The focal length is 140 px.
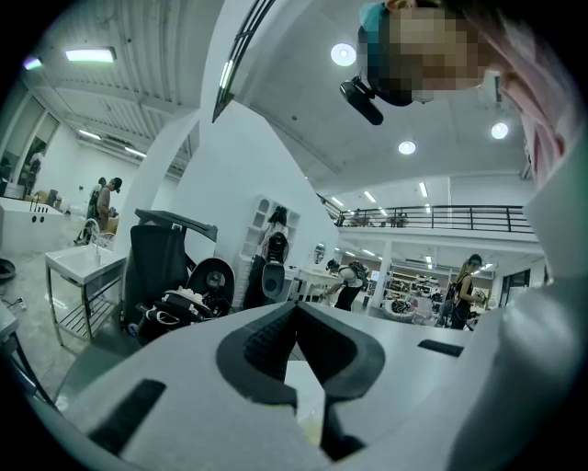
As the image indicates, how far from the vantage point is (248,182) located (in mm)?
2364

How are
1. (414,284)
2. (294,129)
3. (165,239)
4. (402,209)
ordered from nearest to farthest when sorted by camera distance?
(165,239) → (414,284) → (402,209) → (294,129)

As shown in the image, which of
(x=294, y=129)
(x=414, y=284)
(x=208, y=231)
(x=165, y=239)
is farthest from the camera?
(x=294, y=129)

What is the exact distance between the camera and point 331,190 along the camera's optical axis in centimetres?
697.3

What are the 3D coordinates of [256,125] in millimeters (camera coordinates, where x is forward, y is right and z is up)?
(2382, -753, 2241)

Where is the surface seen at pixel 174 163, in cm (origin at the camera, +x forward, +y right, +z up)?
(295.9, -340.0, 201.5)

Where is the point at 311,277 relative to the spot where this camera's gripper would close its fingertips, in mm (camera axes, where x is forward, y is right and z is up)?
(2741, 389, -877)

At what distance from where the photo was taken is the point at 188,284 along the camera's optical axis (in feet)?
2.429

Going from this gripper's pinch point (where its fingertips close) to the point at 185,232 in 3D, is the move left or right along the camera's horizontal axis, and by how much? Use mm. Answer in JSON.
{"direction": "left", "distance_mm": 803}

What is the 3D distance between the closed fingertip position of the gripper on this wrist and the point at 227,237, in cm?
236.6

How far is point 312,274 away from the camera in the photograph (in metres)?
2.858

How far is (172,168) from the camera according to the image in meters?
3.176

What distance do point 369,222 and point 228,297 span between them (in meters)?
5.510

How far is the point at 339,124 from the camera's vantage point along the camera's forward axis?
4.128m

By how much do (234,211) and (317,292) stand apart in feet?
8.347

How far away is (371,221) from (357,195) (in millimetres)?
2247

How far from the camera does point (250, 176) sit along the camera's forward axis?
93.46 inches

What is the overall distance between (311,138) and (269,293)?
19.818 feet

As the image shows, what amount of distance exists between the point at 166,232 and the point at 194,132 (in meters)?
1.841

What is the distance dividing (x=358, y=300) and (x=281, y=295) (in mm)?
3462

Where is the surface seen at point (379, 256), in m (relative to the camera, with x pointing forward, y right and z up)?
(5.696, 3.975, -1.032)

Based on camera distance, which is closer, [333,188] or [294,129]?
[294,129]

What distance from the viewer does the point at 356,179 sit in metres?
5.989

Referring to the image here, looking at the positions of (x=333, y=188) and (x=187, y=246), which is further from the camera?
(x=333, y=188)

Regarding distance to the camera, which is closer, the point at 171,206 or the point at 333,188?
the point at 171,206

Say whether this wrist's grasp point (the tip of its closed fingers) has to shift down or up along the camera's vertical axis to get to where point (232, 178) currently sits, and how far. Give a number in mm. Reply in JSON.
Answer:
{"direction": "up", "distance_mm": 1014}

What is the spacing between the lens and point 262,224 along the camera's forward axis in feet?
7.835
